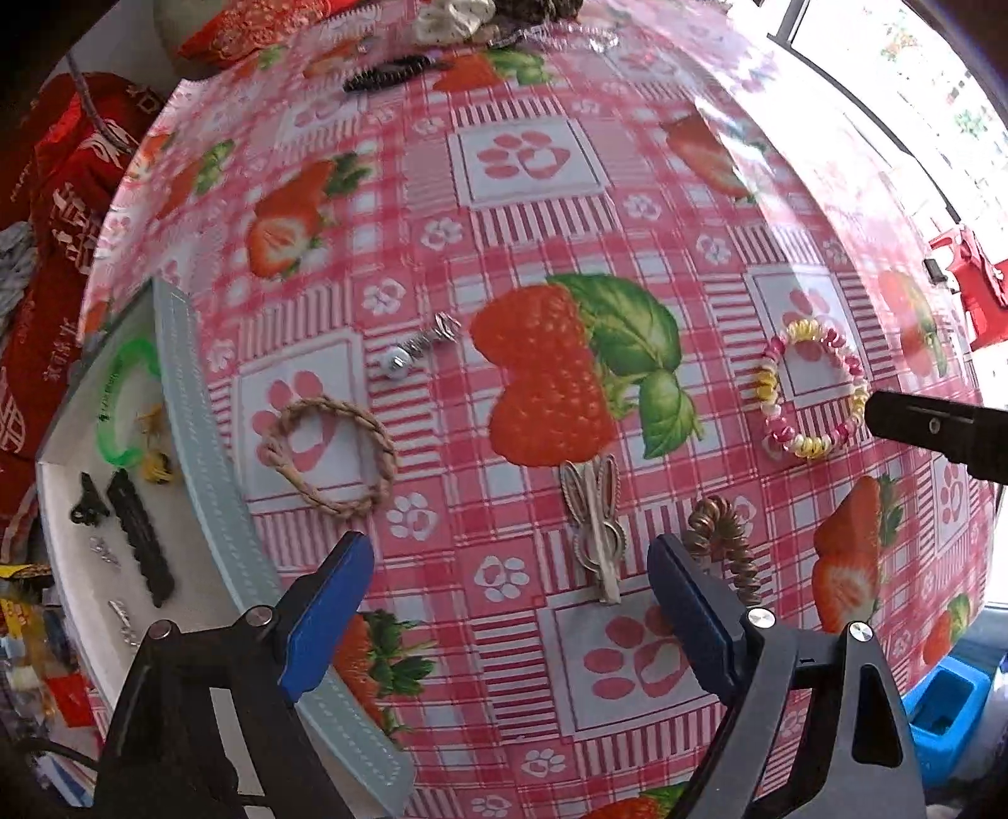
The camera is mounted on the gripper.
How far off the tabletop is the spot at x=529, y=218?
0 millimeters
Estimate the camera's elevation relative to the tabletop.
144 millimeters
